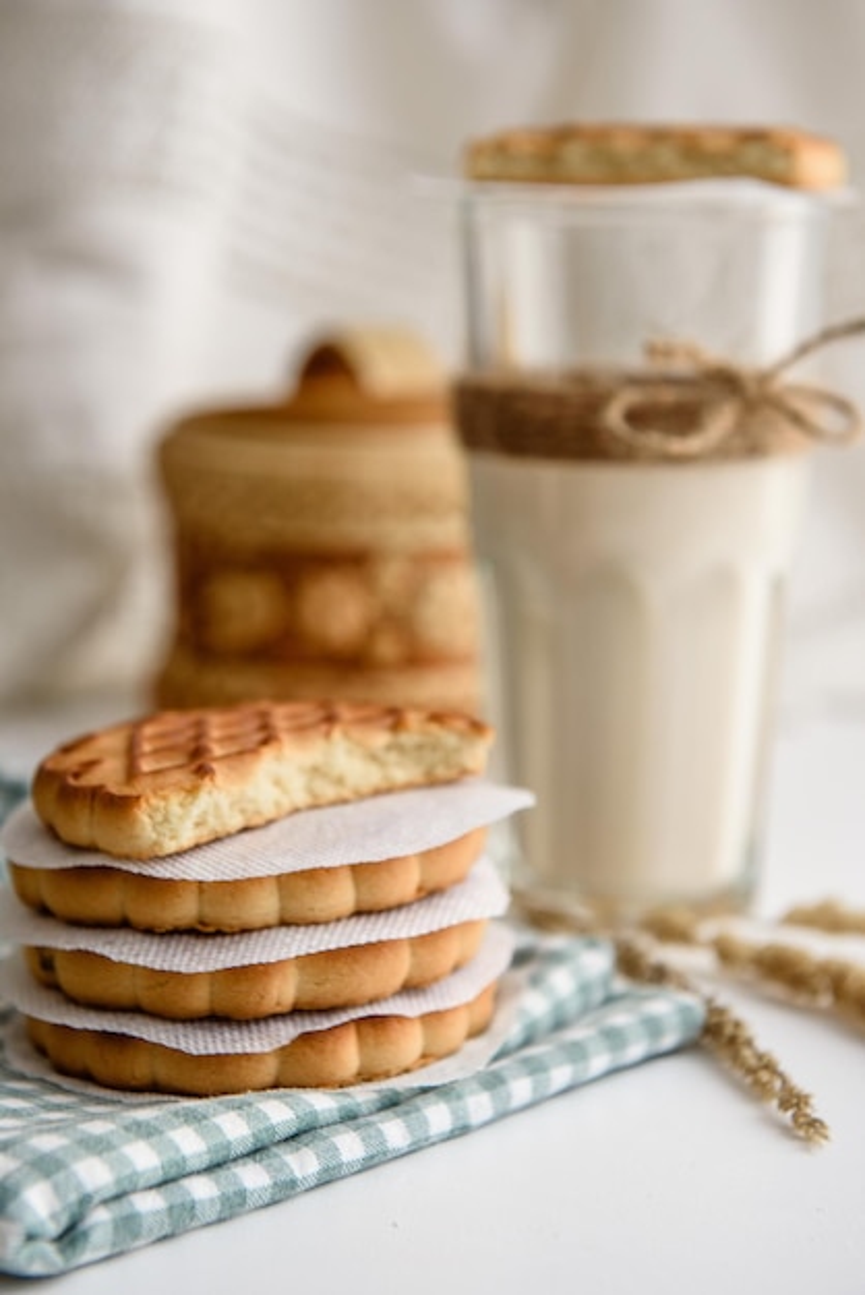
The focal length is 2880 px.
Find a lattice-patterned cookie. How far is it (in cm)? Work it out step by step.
Location: (241, 768)
Edge pixels: (34, 801), (489, 731)
Size in the image = √((489 − 34)² + (801 − 731)²) = 460 px
Real size ≈ 7.4 cm
Distance = focal length × real size / size in the image = 2880 × 7.4 / 460 = 46.3 cm
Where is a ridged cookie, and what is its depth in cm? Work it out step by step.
Location: (245, 894)
Edge pixels: (25, 902), (468, 869)
Size in the image = √((468 − 25)² + (902 − 869)²) = 444 px
Real size ≈ 6.9 cm
Distance = focal length × real size / size in the image = 2880 × 6.9 / 444 = 44.8 cm
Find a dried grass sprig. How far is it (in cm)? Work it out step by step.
Location: (727, 1039)
Edge pixels: (619, 936), (828, 1138)
Size in the image = √((828 − 619)² + (1138 − 936)²) = 291 px
Real size ≈ 4.8 cm
Distance = focal length × real size / size in the image = 2880 × 4.8 / 291 = 47.5 cm
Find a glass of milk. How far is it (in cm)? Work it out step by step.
Location: (630, 534)
Edge pixels: (630, 193), (636, 913)
Size in the image = √((636 − 630)² + (913 − 193)²) = 720 px
Real size ≈ 14.1 cm
Distance = focal length × real size / size in the image = 2880 × 14.1 / 720 = 56.4 cm
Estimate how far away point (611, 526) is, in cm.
55.1
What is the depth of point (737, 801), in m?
0.572
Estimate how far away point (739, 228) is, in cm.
54.1
